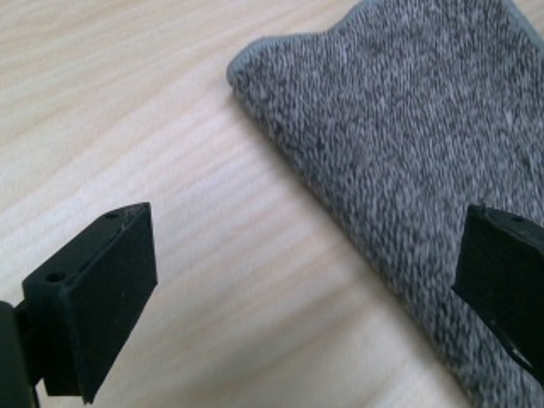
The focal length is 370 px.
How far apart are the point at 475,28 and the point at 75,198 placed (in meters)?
0.188

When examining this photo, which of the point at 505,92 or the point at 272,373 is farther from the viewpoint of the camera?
the point at 505,92

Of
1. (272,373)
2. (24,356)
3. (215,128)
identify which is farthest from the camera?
(215,128)

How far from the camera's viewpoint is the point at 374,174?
0.466ft

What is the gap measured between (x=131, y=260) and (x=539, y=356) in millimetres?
83

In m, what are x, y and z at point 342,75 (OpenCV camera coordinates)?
(0.030, -0.055, 0.157)

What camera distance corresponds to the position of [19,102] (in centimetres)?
14.6

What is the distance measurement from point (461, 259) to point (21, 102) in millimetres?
165

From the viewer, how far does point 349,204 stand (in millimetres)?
136

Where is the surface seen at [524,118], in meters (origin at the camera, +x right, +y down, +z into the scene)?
(0.111, -0.038, 0.160)

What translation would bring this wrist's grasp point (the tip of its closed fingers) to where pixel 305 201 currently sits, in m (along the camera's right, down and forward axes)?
(0.003, -0.009, 0.029)

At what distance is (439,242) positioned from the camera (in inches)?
5.14

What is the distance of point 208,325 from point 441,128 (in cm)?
12.2

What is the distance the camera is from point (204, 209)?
0.449 feet

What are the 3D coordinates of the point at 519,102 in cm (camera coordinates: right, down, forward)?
(11.0, -4.5, 16.3)

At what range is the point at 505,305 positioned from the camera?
7.6 cm

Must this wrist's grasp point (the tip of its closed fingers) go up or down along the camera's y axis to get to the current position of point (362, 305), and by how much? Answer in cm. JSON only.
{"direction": "down", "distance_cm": 2.8}

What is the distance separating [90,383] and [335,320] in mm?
82

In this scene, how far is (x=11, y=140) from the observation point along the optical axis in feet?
0.458

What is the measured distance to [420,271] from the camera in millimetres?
127

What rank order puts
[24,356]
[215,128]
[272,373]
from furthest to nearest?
[215,128]
[272,373]
[24,356]

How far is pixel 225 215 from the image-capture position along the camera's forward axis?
0.449 feet

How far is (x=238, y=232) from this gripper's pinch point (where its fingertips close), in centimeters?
3.1

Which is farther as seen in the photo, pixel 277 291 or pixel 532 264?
pixel 277 291

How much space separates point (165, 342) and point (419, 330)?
86 mm

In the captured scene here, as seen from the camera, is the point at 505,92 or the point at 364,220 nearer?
the point at 364,220

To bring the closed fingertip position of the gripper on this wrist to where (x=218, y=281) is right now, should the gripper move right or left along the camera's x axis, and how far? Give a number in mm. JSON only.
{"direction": "left", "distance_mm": 29}
